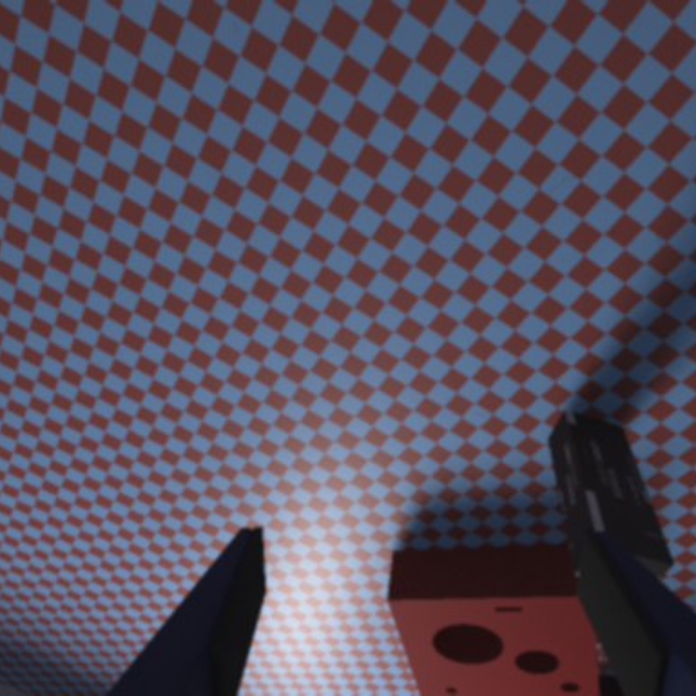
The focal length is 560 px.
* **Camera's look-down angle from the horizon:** 56°
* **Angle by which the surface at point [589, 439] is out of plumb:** 0°
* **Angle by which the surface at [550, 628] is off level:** 0°
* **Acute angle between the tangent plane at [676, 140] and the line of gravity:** 90°
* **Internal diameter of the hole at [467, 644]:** 0.05 m
